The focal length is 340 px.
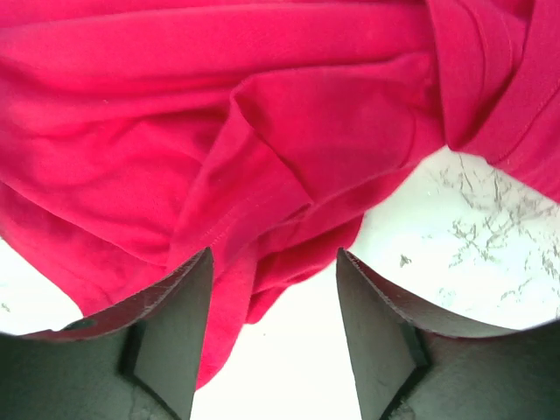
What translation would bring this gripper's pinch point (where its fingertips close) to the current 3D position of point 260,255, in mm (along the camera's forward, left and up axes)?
(58, 9, -6)

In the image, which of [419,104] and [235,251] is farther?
[235,251]

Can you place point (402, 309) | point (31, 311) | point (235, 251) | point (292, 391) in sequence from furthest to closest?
point (31, 311), point (292, 391), point (235, 251), point (402, 309)

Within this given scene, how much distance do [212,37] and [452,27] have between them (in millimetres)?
119

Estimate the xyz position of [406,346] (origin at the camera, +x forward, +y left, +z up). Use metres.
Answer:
(0.069, -0.026, -0.027)

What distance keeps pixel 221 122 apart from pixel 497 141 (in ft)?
0.469

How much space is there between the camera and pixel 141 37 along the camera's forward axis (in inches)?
7.74

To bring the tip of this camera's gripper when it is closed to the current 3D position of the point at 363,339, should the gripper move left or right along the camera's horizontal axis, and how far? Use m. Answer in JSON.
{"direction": "right", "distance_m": 0.028}

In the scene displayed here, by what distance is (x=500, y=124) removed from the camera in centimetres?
14.7

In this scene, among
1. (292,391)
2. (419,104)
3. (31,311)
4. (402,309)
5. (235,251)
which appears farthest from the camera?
(31,311)

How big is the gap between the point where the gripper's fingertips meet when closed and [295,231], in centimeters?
5.5

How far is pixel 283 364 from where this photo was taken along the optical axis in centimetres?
22.8

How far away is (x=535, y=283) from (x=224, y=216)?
183 mm

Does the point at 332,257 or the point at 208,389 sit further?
the point at 208,389

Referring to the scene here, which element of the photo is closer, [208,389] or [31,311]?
[208,389]

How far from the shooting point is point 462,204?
19.9 cm

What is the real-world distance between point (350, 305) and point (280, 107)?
108mm

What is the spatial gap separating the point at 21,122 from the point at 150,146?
0.317 feet

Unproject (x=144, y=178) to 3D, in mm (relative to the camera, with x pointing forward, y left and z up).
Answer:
(220, 86, 21)

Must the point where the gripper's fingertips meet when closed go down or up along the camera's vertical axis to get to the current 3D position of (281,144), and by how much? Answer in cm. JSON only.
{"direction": "up", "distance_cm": 5.6}

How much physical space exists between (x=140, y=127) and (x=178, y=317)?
0.161m

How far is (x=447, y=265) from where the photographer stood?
0.667 feet

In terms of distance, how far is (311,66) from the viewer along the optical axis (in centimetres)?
17.6

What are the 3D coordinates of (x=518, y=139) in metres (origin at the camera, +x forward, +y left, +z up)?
(0.148, -0.105, 0.031)

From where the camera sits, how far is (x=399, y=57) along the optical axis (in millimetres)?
162

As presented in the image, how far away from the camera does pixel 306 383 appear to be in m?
0.226

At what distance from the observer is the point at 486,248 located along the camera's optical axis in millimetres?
198
